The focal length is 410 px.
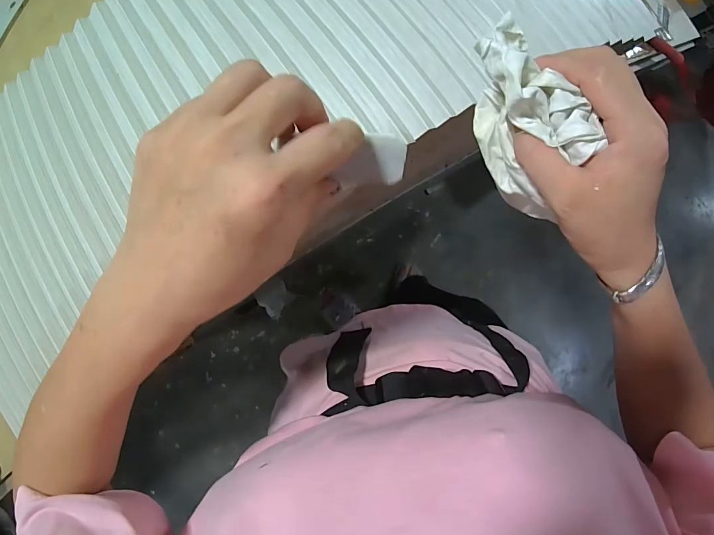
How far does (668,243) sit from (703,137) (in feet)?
2.278

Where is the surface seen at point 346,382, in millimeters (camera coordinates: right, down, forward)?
(-9, 94, 327)

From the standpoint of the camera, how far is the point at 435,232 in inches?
53.50

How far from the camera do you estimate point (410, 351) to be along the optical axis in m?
0.352

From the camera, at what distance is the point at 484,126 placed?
0.217 metres

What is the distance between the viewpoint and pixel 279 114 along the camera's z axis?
0.161 metres

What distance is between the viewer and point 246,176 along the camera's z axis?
0.469 feet

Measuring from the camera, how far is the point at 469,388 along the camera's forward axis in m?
0.304

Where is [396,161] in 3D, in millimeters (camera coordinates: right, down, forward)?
(21, -58, 217)

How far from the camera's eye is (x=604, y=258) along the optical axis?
18.8 cm

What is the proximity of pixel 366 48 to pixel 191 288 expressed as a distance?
0.654 ft

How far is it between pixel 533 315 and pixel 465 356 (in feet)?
3.802

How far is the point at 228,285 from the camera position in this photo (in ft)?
0.533

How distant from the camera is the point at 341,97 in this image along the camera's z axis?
0.833ft

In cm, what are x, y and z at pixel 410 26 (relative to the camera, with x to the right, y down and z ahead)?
(3.5, -17.3, 25.3)
